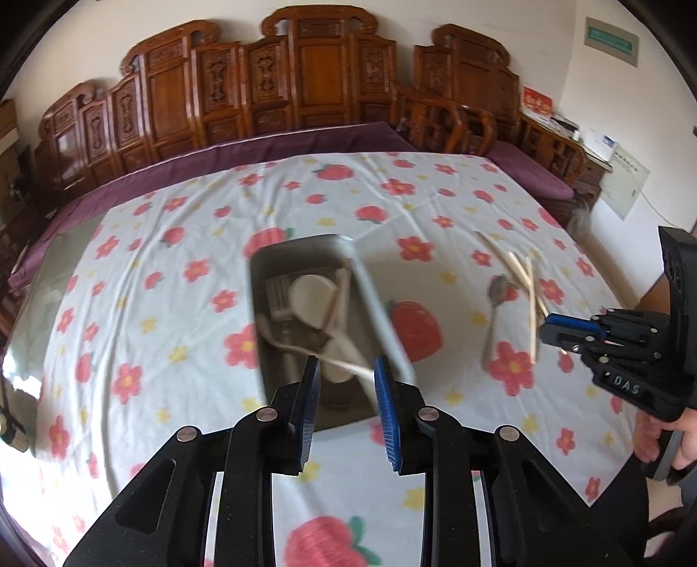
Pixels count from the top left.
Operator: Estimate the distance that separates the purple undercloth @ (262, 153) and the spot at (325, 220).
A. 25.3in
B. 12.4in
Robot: A.
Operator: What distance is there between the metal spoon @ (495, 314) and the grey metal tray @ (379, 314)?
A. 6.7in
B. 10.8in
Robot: A.
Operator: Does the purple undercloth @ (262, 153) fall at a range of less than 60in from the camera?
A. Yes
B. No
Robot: A.
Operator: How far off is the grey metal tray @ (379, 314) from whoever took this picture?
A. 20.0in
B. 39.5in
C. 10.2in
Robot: C.
